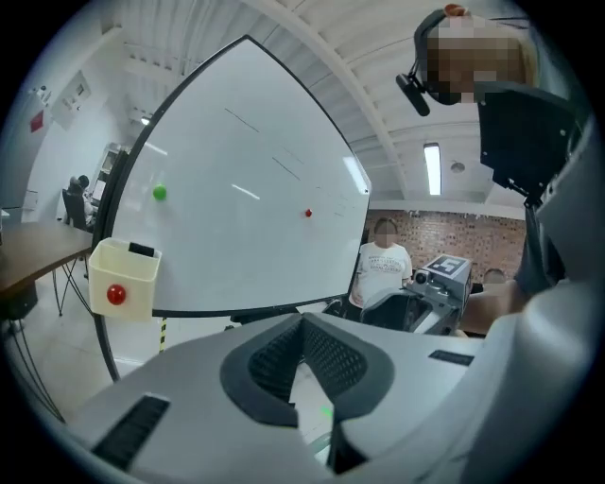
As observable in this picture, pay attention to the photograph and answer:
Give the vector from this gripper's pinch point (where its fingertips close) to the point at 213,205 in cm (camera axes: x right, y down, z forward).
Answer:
(-23.9, -13.7, 21.0)

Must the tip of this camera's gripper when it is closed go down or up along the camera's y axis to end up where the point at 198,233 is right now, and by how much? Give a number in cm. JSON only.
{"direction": "up", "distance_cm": 6.7}

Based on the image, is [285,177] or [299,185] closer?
[285,177]

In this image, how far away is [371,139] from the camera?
194.9 cm

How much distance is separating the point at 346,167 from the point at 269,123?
0.535 metres

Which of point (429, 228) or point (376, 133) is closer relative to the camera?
point (376, 133)

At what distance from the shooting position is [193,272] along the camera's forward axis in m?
0.301

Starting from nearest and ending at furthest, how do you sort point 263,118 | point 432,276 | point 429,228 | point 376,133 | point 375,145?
point 432,276, point 263,118, point 376,133, point 375,145, point 429,228

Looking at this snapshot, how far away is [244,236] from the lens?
0.397 m

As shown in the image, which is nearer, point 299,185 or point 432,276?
point 432,276

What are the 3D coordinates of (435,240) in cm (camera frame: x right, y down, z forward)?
(273.6, 4.2, 237.9)

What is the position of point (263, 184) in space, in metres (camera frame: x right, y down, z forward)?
(-0.128, -0.167, 0.416)

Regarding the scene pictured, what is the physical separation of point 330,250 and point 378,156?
2.541 m

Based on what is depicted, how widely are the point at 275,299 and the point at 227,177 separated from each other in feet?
1.465

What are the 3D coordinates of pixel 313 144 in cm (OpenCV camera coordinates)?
(3.7, -40.8, 54.9)

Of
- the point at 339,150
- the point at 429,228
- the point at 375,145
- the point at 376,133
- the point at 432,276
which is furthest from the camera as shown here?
the point at 429,228

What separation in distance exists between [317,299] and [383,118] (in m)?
2.376

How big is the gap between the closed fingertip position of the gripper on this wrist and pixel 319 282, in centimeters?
64.7

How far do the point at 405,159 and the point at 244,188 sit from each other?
9.571ft

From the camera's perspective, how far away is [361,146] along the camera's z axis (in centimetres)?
218.3

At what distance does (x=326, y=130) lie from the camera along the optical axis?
1.974 ft

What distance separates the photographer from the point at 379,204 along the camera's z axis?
11.296 ft

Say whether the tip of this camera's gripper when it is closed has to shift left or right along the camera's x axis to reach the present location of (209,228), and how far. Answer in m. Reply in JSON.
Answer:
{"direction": "left", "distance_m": 0.249}

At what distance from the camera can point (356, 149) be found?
2316 mm

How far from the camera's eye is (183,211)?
0.885ft

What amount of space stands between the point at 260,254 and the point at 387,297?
0.372 meters

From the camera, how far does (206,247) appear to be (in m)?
0.322
